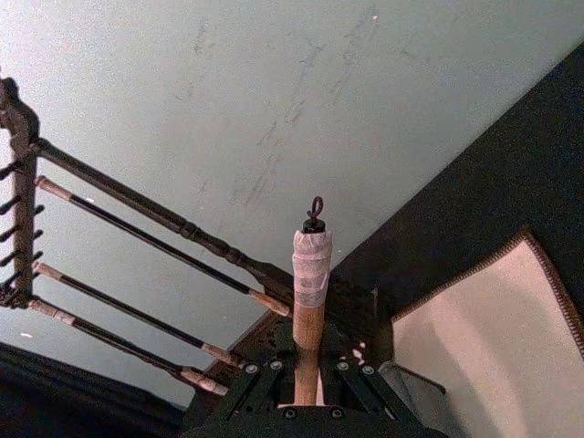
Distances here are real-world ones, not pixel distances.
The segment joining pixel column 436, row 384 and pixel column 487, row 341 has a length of 4.4cm.
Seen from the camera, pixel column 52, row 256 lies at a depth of 64.6cm.
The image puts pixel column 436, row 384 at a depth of 23.9cm.
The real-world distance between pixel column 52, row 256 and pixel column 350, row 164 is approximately 56.8cm.
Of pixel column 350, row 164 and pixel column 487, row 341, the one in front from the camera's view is pixel column 487, row 341.
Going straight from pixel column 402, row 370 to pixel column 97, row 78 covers 42.1cm.
